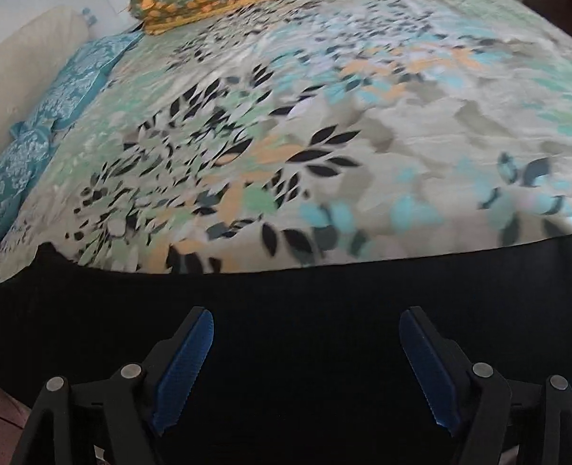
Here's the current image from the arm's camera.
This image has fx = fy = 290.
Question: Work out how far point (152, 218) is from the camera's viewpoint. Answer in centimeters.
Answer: Point (152, 218) sits about 33.6 cm away.

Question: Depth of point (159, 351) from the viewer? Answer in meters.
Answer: About 0.081 m from the camera.

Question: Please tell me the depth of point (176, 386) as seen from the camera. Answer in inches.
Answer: Depth: 2.9 in.

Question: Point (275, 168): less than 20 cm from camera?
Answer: no

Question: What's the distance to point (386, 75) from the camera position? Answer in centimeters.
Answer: It's roughly 34.4 cm from the lens.

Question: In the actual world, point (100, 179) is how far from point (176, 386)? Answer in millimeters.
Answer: It's about 524 mm.

